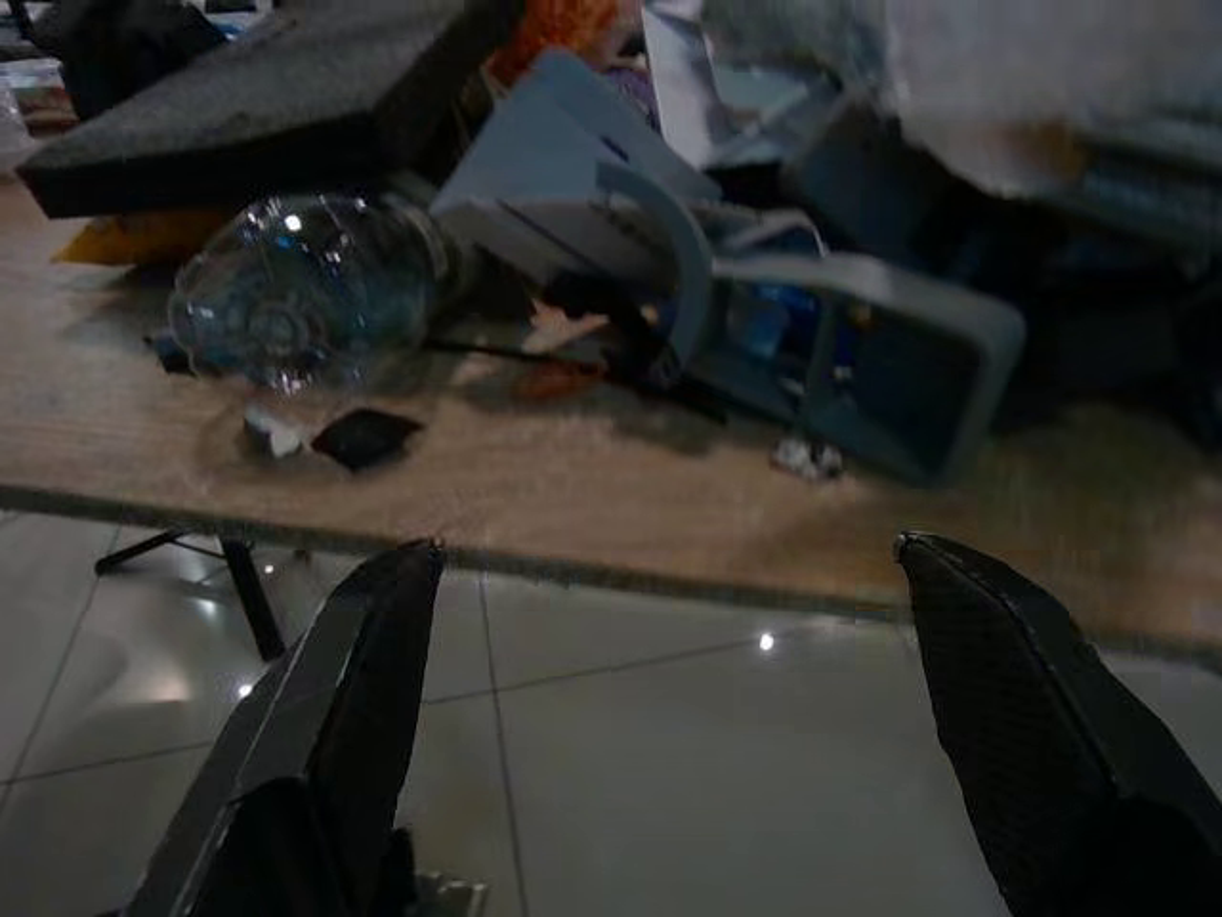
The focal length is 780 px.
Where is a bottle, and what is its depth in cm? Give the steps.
Location: (316, 287)
Endpoints: (169, 332), (449, 236)
Apparent span = √((449 − 169)² + (332 − 236)²) = 296 px
Physical span ≈ 8.6 cm
Depth = focal length × physical span ÷ apparent span = 780 × 8.6 ÷ 296 = 22.7 cm
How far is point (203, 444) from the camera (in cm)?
21.8
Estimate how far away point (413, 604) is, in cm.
9.4
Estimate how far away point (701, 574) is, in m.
0.175
